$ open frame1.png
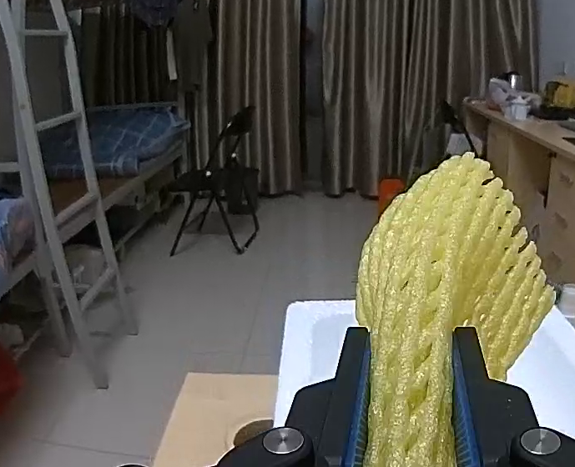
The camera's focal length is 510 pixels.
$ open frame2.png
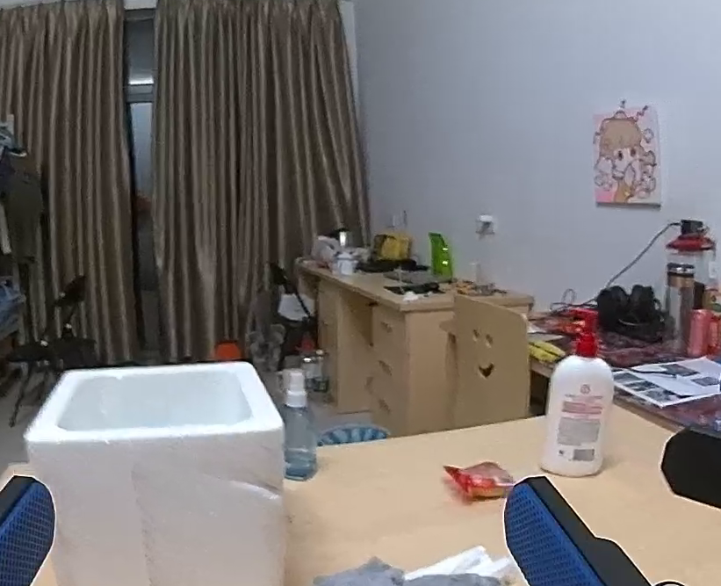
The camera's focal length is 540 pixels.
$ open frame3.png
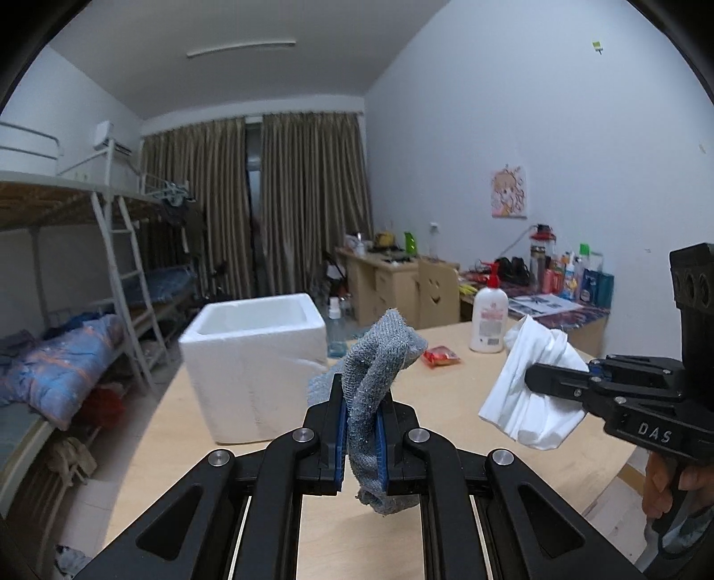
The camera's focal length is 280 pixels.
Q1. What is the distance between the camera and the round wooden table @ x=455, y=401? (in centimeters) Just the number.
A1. 41

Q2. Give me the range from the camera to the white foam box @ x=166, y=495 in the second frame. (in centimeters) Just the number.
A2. 33

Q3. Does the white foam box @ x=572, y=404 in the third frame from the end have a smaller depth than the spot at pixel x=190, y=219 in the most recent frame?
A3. Yep

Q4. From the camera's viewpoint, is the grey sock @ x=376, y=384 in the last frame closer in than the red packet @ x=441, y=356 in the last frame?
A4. Yep

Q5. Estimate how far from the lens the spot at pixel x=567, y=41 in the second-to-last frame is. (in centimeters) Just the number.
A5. 169

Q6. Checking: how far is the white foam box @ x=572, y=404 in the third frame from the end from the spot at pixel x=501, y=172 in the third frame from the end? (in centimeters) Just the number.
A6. 243

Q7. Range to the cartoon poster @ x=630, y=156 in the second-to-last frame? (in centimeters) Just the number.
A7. 150

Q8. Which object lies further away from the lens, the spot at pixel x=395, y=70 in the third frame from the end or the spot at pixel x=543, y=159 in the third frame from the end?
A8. spot at pixel x=395, y=70 in the third frame from the end

